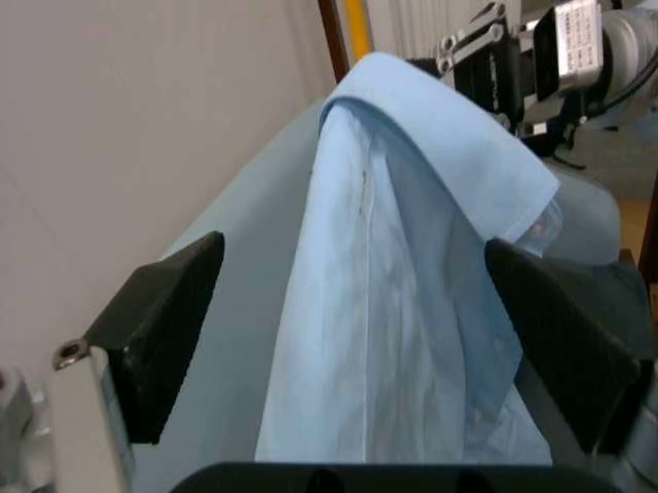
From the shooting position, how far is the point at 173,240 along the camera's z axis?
686 mm

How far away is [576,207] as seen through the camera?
0.673 metres

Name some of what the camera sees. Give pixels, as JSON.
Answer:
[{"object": "shirt", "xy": [411, 257]}]
